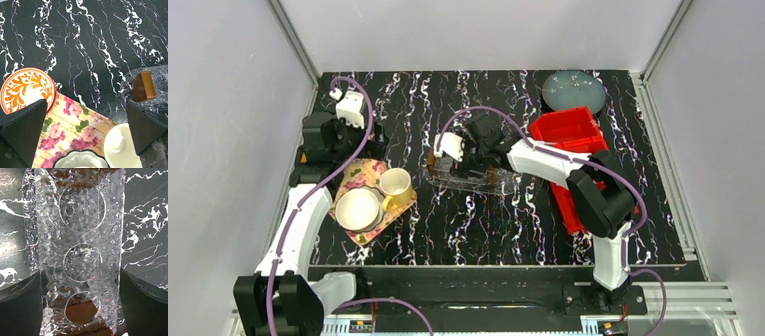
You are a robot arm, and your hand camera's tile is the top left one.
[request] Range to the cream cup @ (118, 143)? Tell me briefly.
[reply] Seen from the camera, the cream cup @ (118, 143) lies at a depth of 10.6in.
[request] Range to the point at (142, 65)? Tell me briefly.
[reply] Seen from the camera, the point at (142, 65) lies at a depth of 14.7in.
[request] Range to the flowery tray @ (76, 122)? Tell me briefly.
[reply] Seen from the camera, the flowery tray @ (76, 122) lies at a depth of 13.1in.
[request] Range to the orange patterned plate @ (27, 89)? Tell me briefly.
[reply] Seen from the camera, the orange patterned plate @ (27, 89) lies at a depth of 13.0in.
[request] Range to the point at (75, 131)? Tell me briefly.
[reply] Seen from the camera, the point at (75, 131) lies at a depth of 12.9in.
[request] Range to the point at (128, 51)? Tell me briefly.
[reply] Seen from the camera, the point at (128, 51) lies at a depth of 15.3in.
